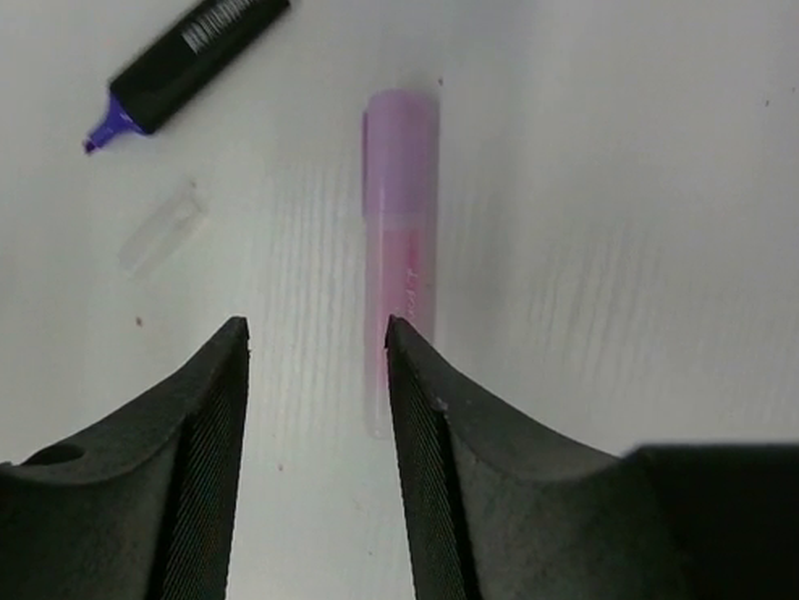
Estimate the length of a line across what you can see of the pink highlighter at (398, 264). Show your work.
Real span ≈ 2.4 cm
Opposite edges: (366, 264), (434, 264)
Span in the image = 434 − 366 = 68 px
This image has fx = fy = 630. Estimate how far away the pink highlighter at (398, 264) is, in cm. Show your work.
Depth = focal length × real span / span in the image = 630 × 2.4 / 68 = 22.2 cm
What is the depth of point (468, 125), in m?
0.219
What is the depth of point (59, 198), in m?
0.267
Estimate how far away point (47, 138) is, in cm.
26.6
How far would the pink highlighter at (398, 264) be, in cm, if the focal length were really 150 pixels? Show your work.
Depth = focal length × real span / span in the image = 150 × 2.4 / 68 = 5.3 cm
